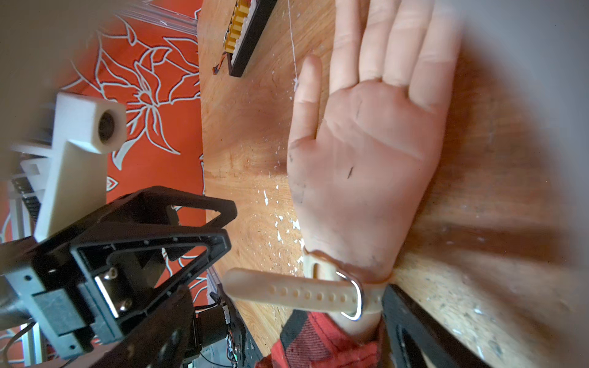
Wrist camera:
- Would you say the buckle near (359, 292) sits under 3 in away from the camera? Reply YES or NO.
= NO.
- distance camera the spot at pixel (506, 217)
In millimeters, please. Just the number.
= 83
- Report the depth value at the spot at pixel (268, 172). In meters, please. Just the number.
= 0.273
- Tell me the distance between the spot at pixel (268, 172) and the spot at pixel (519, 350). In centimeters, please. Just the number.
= 23.6
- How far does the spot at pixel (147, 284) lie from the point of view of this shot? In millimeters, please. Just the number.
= 138
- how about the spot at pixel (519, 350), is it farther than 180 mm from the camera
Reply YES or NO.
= NO.
